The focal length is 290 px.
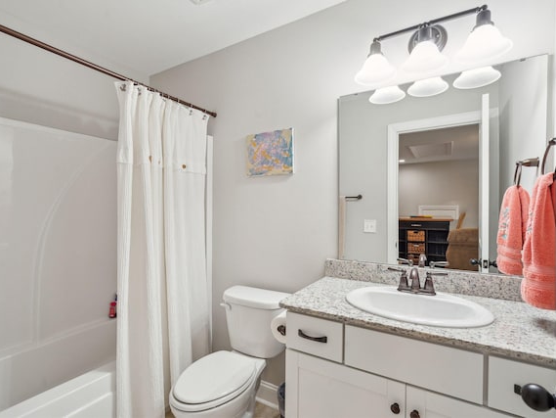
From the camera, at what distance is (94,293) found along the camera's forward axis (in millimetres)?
2075

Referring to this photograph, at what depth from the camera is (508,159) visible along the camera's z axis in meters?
1.29

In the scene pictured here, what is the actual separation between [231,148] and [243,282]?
3.20 ft

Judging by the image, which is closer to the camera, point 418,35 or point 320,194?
point 418,35

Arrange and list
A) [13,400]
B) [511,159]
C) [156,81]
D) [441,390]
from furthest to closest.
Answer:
[156,81]
[13,400]
[511,159]
[441,390]

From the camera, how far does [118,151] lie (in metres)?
1.50

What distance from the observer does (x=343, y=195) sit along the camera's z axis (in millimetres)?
1666

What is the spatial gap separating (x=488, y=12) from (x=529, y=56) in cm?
27

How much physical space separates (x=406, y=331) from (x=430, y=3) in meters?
1.54

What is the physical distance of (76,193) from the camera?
199cm

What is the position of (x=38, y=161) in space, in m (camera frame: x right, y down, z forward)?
(-1.53, -0.31, 1.79)

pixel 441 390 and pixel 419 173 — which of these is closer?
pixel 441 390

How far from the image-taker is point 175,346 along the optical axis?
170 cm

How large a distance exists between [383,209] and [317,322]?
0.75 metres

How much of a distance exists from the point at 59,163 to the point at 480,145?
8.12 feet

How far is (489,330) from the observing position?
0.95 m

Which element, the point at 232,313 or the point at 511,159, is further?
the point at 232,313

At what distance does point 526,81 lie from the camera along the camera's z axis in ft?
4.16

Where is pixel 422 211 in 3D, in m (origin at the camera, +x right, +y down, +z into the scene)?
(0.74, 0.02, 1.47)

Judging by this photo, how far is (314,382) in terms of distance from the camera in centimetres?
115

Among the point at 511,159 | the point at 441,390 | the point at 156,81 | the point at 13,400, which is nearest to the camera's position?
the point at 441,390

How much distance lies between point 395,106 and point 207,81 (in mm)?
1414

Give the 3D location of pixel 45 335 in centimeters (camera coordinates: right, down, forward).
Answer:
(-149, 80, 178)
